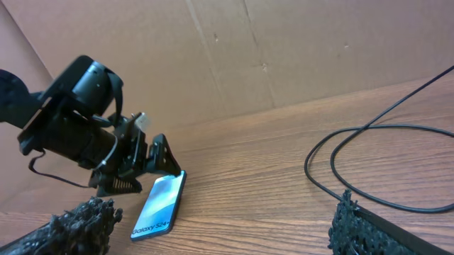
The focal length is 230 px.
Query: To center the gripper on the phone, go left or right?
Result: Left
Query: What is the projected distance from the fingertips to the phone along the approach direction?
Result: Approximately 8.8 inches
